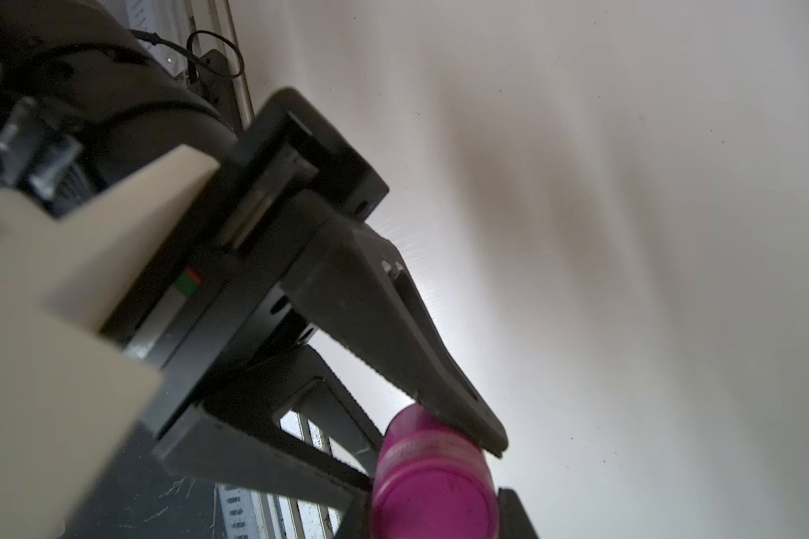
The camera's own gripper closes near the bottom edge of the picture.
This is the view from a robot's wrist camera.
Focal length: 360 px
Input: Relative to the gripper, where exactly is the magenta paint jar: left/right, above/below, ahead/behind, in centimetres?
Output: 0.1 cm to the right, 1.3 cm up, 0.5 cm back
